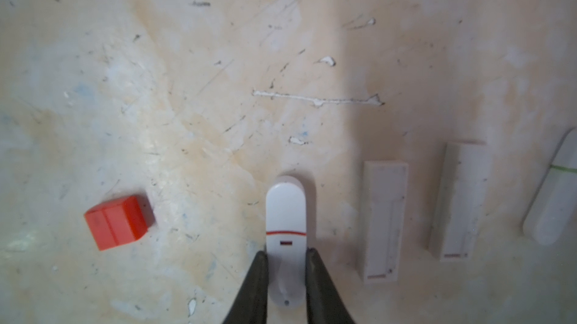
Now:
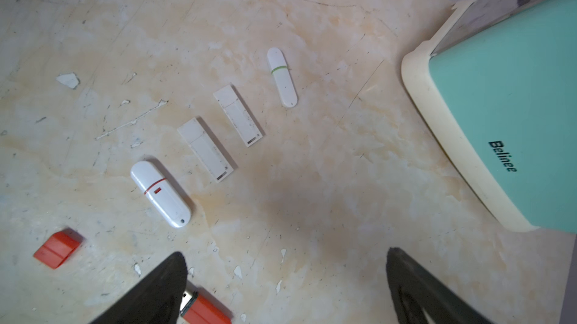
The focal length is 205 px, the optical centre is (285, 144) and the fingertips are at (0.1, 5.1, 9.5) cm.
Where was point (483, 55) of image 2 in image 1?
out of view
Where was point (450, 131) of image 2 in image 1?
out of view
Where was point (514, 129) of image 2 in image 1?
out of view
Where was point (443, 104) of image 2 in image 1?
out of view
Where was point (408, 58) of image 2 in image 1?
out of view
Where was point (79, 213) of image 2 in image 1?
[170, 186]
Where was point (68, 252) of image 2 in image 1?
[126, 238]
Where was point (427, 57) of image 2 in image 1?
out of view
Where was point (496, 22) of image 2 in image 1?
out of view
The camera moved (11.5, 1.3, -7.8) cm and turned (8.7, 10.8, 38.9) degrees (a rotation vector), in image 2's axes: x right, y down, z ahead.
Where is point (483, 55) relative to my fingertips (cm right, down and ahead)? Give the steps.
Match in image 1: out of view, so can't triangulate
Depth ≈ 19.2 cm
Right of the camera ≈ 18.7 cm
Down from the camera ≈ -7.8 cm
From the fingertips = (right, down, depth) - fingertips = (18.7, -7.8, 19.2) - (0.1, 5.1, 9.5) = (18.6, -12.9, 9.7) cm
Would closing now pinch that exact spot? no
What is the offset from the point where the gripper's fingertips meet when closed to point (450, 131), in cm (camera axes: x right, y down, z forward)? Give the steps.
Match in image 1: out of view, so can't triangulate
Depth ≈ 25.0 cm
Right of the camera = (x - centre x) * depth / focal length = (450 - 285) * 25.0 / 205 = 20.1 cm
Down from the camera = (y - centre y) * depth / focal length = (131 - 144) * 25.0 / 205 = -1.6 cm
From the fingertips = (right, down, depth) - fingertips = (20.1, -1.6, 25.0) - (0.1, 5.1, 9.5) = (20.0, -6.7, 15.5) cm
Would closing now pinch that exact spot? no
